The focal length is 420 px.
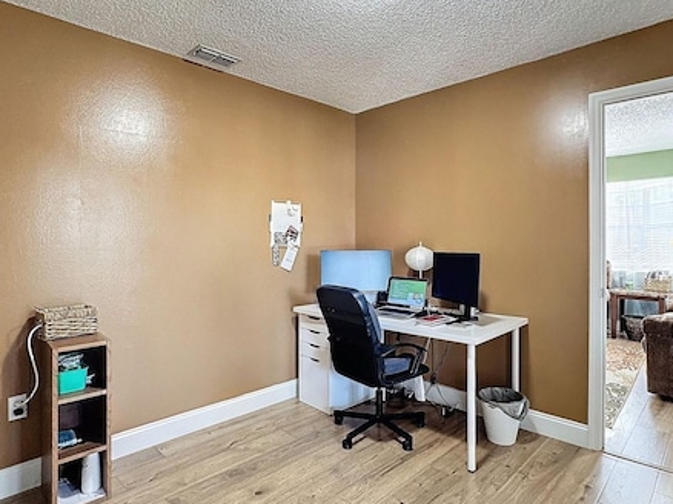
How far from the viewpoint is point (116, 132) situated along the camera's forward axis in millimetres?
2550

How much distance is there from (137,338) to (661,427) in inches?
136

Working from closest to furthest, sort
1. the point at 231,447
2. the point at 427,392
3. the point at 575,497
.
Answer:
the point at 575,497 → the point at 231,447 → the point at 427,392

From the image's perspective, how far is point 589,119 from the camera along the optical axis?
249cm

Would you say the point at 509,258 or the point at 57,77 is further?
the point at 509,258

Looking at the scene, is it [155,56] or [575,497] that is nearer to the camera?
[575,497]

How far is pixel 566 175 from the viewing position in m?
2.60

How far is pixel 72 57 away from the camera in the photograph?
2.38m

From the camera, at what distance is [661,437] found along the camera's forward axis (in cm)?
266

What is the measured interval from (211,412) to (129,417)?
0.52m

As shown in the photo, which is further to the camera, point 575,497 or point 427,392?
point 427,392

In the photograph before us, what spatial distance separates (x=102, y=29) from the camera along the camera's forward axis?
2437 millimetres

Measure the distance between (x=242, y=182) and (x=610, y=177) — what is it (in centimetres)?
558

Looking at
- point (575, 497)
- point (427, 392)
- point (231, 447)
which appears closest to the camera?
point (575, 497)

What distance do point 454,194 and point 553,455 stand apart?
1831mm

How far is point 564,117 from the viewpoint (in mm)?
2593

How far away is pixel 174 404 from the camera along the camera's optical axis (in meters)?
2.82

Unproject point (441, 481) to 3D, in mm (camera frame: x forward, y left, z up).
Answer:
(2252, -563, -1210)

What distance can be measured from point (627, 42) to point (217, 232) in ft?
9.22

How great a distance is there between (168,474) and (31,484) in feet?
2.15

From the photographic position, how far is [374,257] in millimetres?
3407

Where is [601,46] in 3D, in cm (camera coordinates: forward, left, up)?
(243, -159, 123)

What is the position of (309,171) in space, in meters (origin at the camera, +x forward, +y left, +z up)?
(3.58, 0.22, 0.68)
